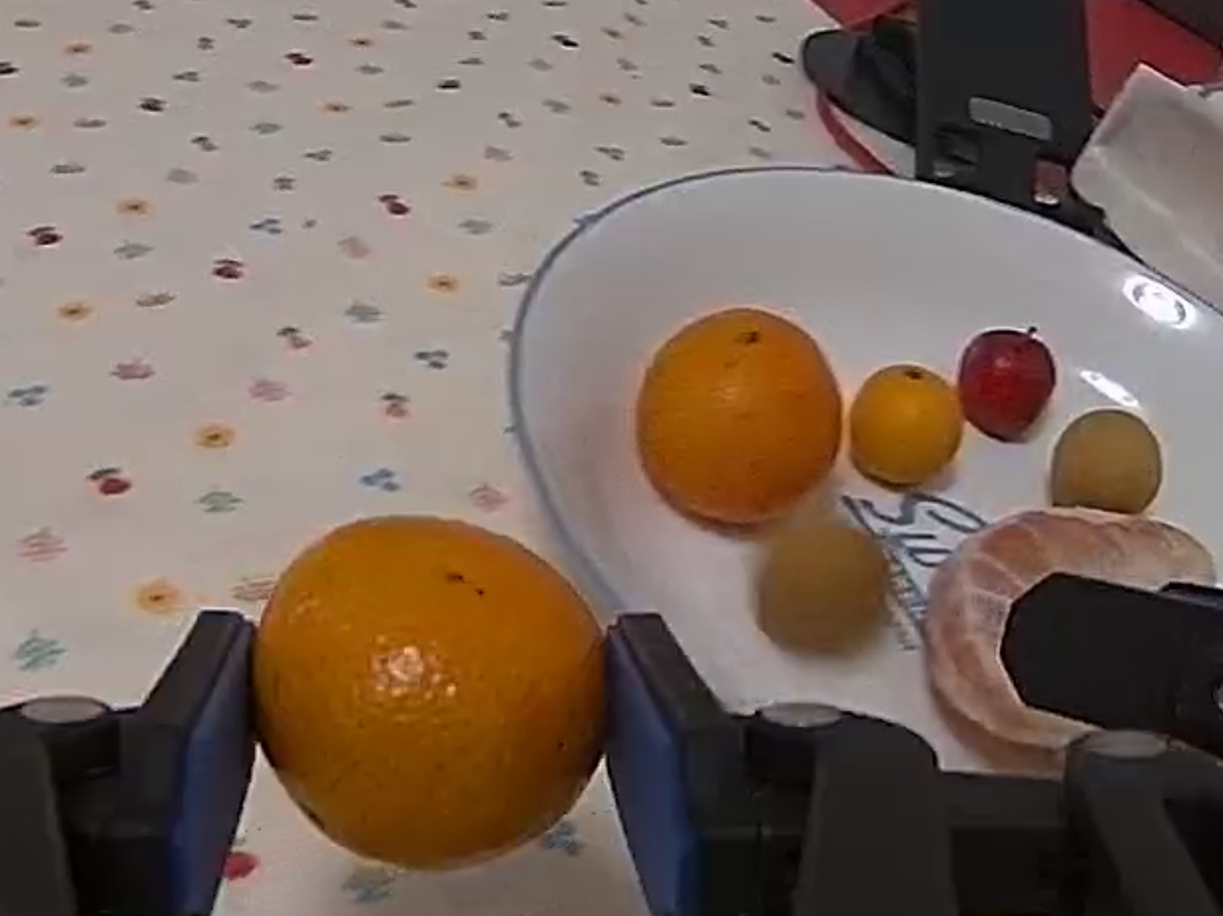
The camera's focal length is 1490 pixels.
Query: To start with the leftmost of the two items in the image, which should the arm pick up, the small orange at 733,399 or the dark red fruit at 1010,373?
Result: The small orange.
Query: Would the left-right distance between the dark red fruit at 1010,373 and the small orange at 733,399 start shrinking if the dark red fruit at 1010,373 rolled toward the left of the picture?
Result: Yes.
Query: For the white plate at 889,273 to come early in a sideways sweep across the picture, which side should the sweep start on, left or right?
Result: Right.
